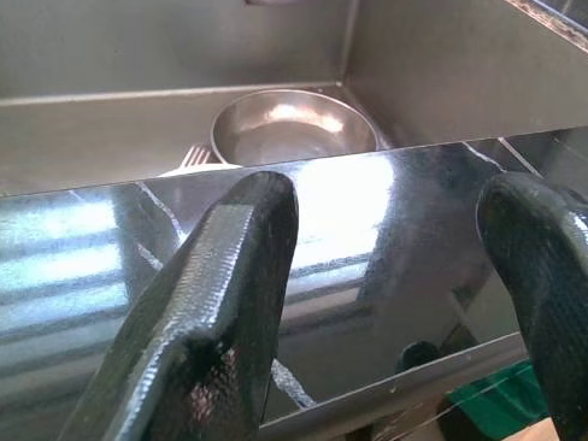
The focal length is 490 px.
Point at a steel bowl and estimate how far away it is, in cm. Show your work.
Location: (274, 125)
Edge pixels: (211, 134), (362, 115)
Span in pixels = sqrt((362 - 211)^2 + (134 - 115)^2) = 152 px
Actual span: about 16.9 cm
Depth = focal length * actual span / span in pixels = 490 * 16.9 / 152 = 54.5 cm
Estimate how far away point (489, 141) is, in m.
0.20
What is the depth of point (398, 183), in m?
0.17
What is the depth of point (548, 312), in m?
0.07
